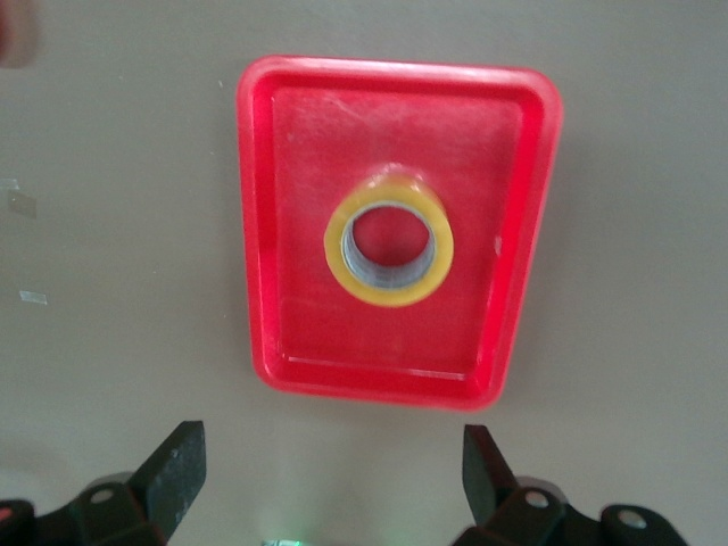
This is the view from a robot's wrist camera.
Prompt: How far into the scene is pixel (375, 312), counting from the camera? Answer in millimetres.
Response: 464 millimetres

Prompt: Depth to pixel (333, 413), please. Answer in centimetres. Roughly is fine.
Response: 53 centimetres

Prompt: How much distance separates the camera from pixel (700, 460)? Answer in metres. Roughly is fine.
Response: 0.50 metres

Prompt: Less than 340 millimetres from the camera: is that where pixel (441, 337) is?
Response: no

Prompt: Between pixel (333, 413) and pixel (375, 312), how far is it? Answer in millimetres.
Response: 150 millimetres

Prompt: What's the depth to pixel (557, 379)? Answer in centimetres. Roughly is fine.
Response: 48 centimetres

